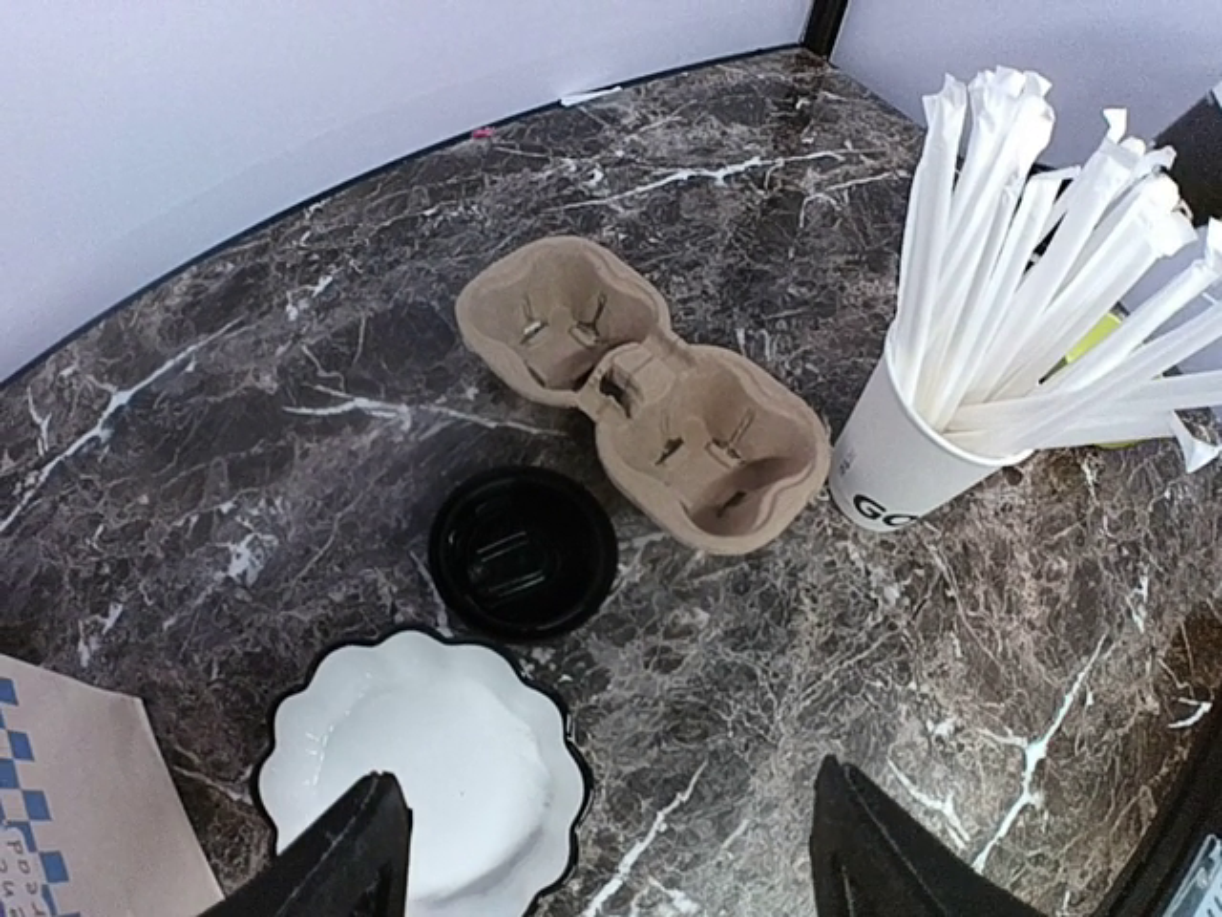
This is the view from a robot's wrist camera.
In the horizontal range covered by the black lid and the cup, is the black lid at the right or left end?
left
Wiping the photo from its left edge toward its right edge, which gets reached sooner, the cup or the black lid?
the black lid
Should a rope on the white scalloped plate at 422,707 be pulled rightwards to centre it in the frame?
yes
